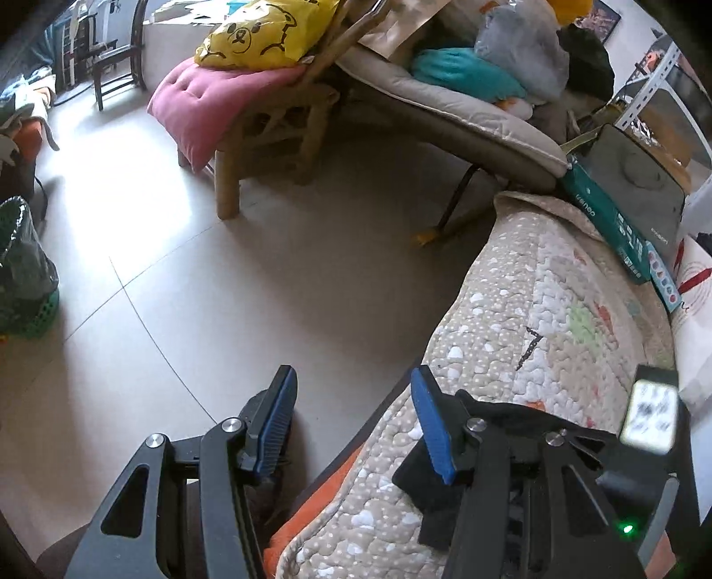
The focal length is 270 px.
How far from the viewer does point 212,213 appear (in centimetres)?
59.8

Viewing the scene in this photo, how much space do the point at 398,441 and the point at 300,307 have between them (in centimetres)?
39.8

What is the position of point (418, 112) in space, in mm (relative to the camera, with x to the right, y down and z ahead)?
(122, -357, 427)

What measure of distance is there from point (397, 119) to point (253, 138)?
0.31 m

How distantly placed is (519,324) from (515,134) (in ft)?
1.16

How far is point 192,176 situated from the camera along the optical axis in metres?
0.63

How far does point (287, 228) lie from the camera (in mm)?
644

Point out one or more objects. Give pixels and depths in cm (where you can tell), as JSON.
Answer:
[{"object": "pants", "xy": [503, 414], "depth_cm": 18.8}, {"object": "teal box", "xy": [610, 223]}]

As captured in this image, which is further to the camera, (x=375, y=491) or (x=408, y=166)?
(x=408, y=166)

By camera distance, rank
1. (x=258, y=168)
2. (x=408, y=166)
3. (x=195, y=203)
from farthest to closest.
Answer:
(x=408, y=166) → (x=258, y=168) → (x=195, y=203)

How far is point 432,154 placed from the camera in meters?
1.09

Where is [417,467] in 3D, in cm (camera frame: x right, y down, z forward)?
(4.4, 11.8, 16.3)

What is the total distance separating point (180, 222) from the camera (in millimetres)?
558

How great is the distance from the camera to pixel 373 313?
0.61 meters

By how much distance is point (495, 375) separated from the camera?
22.9cm

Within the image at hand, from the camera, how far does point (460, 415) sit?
0.09 meters

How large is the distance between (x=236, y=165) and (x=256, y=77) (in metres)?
0.20

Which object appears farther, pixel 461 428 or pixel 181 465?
pixel 461 428
